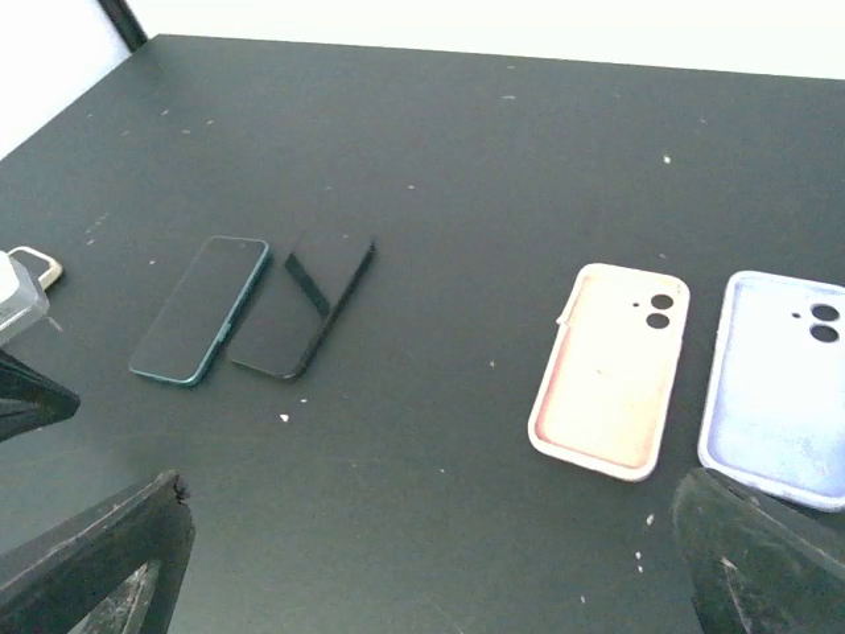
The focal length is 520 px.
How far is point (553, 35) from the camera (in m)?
0.55
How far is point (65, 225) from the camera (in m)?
0.56
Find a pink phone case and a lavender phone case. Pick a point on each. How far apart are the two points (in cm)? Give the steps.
Pink phone case: at (610, 370), depth ≈ 34.3 cm
Lavender phone case: at (779, 383), depth ≈ 31.5 cm
Difference across the image ≈ 9.5 cm
Depth difference = 34.3 − 31.5 = 2.8 cm
Distance = √(difference across the image² + depth difference²) = √(9.5² + 2.8²) = 9.9 cm
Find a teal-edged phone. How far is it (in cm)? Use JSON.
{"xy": [198, 308], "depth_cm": 44.4}
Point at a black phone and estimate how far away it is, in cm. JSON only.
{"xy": [304, 307], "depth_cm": 42.0}
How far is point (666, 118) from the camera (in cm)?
47.4
